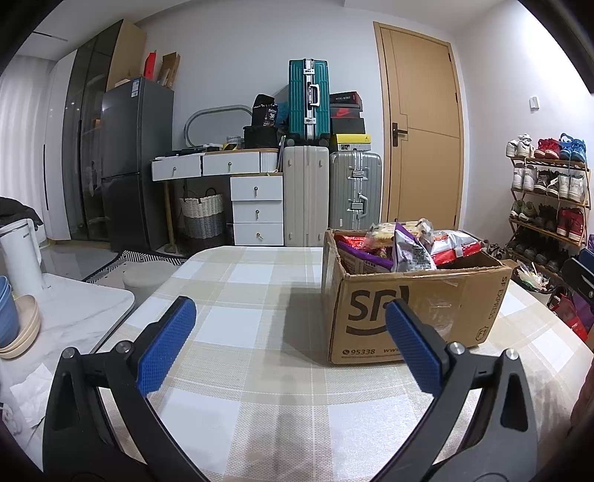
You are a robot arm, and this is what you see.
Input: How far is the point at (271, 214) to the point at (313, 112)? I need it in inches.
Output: about 38.1 inches
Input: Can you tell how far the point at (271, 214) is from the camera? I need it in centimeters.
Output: about 178.9 centimeters
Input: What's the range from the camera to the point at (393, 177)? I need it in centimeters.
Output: about 248.9 centimeters
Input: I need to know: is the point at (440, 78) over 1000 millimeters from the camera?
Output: yes
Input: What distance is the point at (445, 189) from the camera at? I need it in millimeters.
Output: about 2546 millimeters
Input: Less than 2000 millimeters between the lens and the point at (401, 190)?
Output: no
